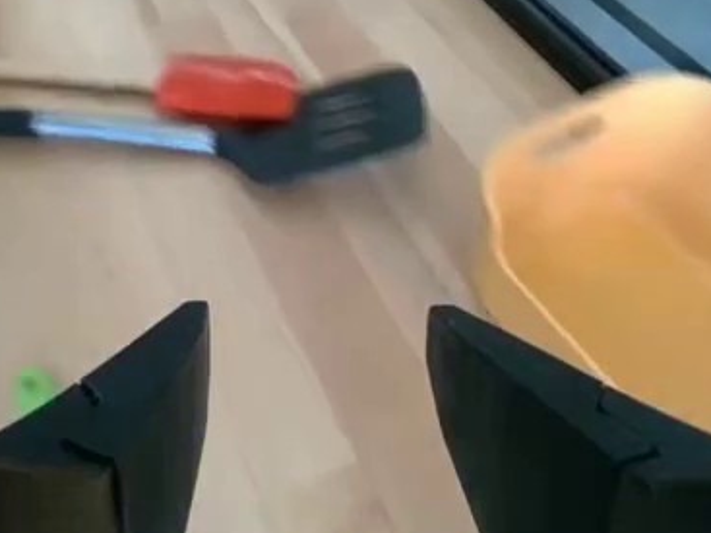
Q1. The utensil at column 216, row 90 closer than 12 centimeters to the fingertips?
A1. no

